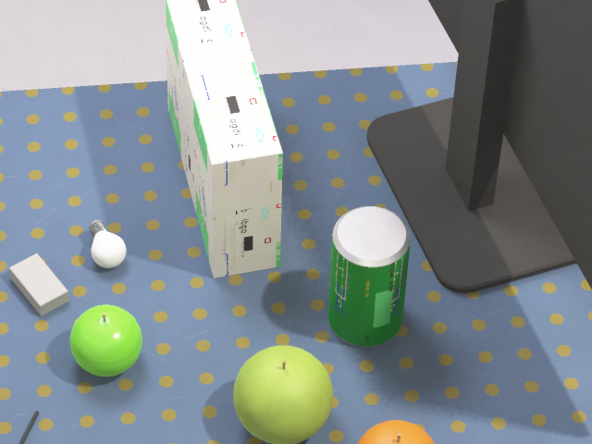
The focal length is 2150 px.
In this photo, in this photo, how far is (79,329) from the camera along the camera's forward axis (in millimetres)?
1835

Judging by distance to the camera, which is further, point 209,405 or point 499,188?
point 499,188

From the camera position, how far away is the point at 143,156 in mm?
2025

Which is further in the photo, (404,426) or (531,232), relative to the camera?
(531,232)

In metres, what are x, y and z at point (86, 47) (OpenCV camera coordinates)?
(-0.310, -0.258, 3.187)

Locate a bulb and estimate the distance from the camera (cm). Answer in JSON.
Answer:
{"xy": [106, 246], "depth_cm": 191.8}

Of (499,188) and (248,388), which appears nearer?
(248,388)

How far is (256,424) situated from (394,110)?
417 mm

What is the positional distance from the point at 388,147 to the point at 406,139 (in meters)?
0.020

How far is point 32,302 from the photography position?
1905 millimetres

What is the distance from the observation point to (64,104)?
81.28 inches

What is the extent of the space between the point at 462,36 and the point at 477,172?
0.137m

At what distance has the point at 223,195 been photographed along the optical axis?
1.848 meters

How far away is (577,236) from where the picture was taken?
1.803 metres

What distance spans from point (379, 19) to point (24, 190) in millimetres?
1325

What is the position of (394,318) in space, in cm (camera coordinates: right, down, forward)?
(8.6, 8.4, 187.0)

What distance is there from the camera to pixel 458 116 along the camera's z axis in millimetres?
1935

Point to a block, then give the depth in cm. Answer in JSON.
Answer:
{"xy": [39, 284], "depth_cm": 190.7}

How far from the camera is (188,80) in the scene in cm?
187.4
